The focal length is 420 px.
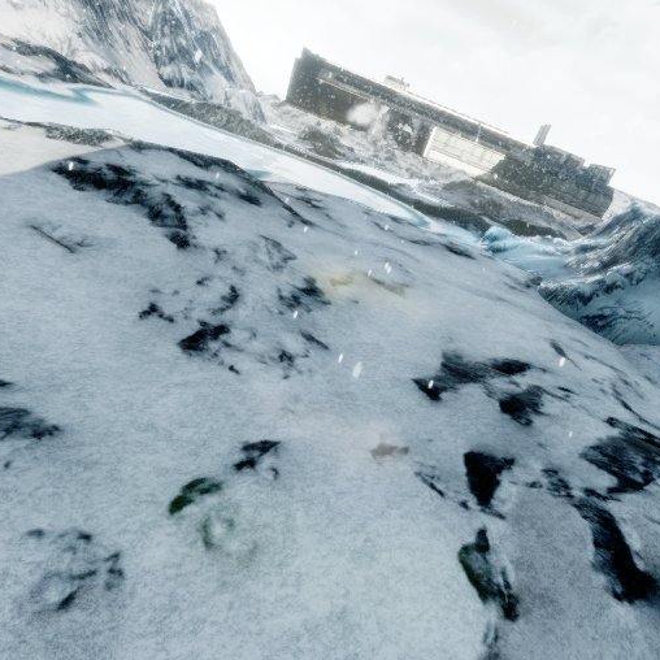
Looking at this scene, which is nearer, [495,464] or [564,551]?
[564,551]

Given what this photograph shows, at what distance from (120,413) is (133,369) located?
25.1 inches

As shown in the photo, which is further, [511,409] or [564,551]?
[511,409]

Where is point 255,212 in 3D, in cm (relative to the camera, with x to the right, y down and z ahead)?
(-148, -235, 862)

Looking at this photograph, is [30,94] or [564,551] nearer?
[564,551]

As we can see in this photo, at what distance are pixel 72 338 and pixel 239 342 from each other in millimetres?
1532

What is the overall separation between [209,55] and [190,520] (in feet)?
115

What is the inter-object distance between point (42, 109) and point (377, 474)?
15.3 meters

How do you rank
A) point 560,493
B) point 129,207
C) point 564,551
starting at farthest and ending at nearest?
1. point 129,207
2. point 560,493
3. point 564,551

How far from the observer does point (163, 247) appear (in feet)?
20.0

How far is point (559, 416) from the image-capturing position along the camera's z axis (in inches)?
193

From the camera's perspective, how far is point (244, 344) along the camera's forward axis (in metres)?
4.59

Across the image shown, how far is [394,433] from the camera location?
4.02m

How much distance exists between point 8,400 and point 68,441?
24.2 inches

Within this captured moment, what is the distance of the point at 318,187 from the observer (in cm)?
1690

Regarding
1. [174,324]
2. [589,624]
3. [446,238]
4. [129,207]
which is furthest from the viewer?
[446,238]

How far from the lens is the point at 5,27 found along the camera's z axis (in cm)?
2053

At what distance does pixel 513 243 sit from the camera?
603 inches

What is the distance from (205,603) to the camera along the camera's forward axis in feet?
7.25

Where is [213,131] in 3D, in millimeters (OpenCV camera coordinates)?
(-5095, -8750, 19297)

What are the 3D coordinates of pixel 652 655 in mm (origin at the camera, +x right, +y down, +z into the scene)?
(2205, 2221, 2598)

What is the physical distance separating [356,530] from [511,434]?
2.39 metres

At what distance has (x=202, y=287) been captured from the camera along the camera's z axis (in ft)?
17.8
